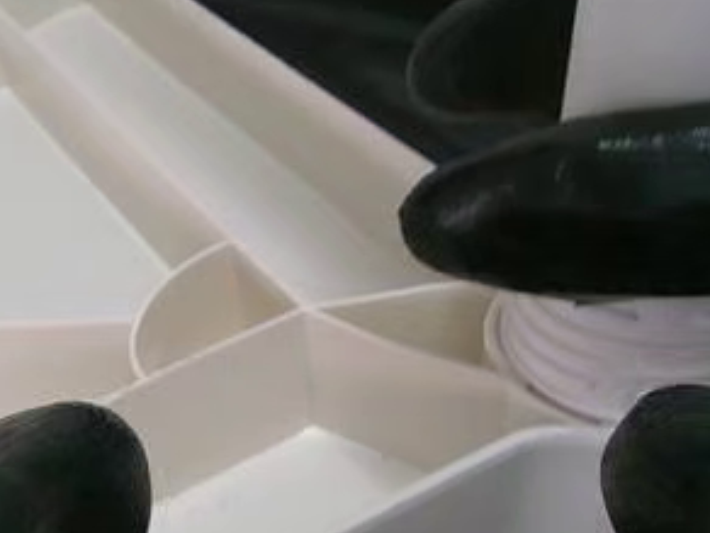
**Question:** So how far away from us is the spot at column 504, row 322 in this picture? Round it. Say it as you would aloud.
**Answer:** Nineteen centimetres.

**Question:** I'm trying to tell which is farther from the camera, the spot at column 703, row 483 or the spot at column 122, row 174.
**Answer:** The spot at column 122, row 174.

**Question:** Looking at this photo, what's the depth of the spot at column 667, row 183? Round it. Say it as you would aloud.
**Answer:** Thirteen centimetres.

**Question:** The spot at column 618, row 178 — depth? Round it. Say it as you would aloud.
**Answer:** Thirteen centimetres.

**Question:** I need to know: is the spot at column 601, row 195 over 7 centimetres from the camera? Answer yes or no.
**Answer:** Yes.

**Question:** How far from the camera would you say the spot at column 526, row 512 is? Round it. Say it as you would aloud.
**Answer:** Nineteen centimetres.

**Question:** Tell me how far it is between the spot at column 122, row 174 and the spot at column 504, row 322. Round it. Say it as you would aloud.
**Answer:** Fourteen centimetres.

